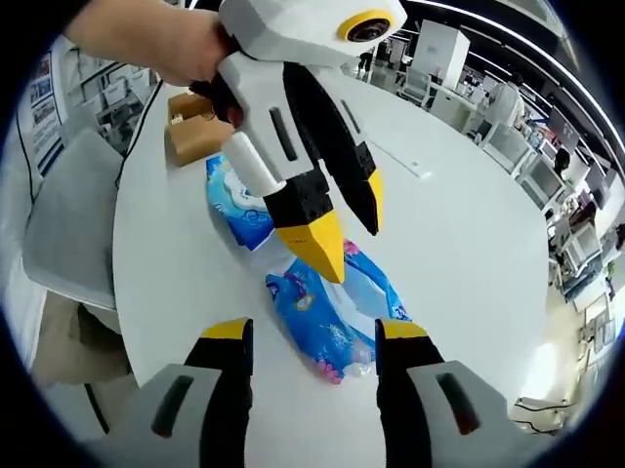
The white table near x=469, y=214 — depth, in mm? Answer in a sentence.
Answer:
Seen from the camera, the white table near x=469, y=214 lies at a depth of 332 mm.
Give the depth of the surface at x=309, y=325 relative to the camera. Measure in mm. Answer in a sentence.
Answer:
The z-distance from the camera to the surface at x=309, y=325 is 158 mm.
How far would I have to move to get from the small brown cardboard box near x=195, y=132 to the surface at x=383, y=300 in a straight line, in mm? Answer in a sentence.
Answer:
Measured point to point, the small brown cardboard box near x=195, y=132 and the surface at x=383, y=300 are 391 mm apart.
